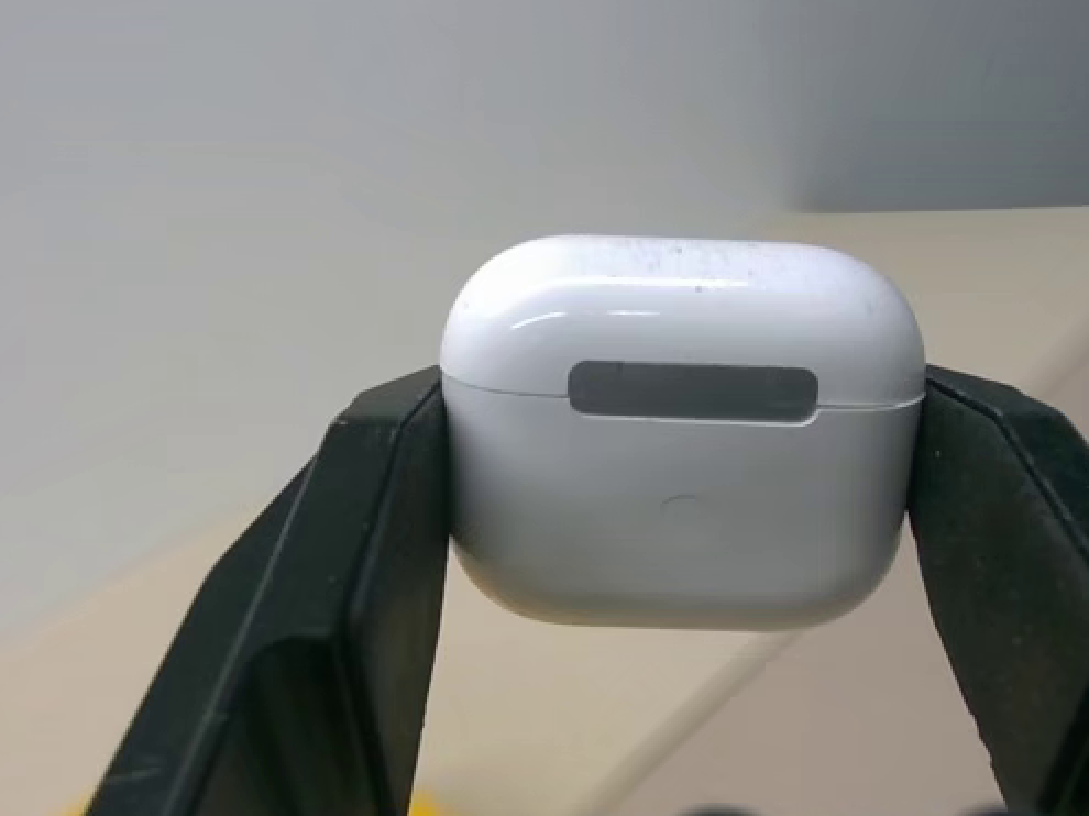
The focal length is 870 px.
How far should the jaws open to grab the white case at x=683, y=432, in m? 0.047 m.
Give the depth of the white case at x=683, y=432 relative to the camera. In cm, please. 8.4 cm.
